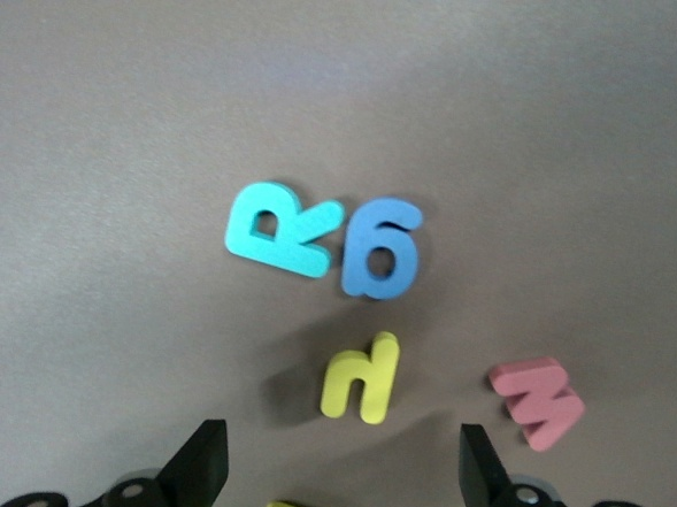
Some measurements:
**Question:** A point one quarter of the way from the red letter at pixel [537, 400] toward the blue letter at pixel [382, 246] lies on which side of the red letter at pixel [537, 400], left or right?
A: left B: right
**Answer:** A: left

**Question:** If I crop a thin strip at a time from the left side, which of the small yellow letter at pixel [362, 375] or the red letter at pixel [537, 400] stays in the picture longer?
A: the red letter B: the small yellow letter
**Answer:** A: the red letter

